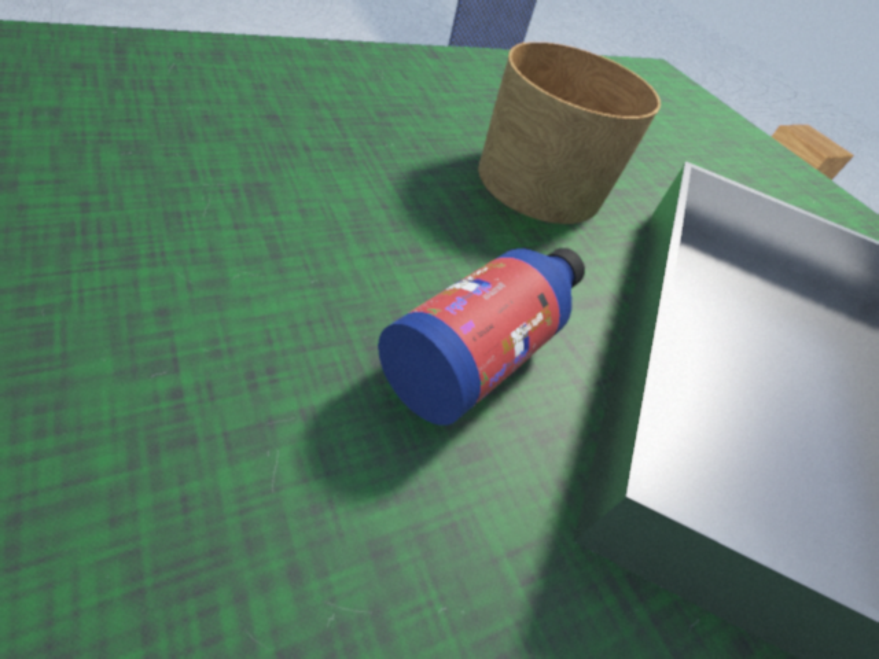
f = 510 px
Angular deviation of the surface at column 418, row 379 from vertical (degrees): 0
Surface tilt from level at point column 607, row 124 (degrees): 90
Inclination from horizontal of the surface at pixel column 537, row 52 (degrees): 90
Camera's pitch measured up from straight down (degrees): 43
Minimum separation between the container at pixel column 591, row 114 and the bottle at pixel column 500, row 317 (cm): 9
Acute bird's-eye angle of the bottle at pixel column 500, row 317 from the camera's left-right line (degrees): 47
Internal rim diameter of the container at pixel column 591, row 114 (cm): 13
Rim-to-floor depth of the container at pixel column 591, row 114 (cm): 10
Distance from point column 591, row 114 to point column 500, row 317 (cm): 21
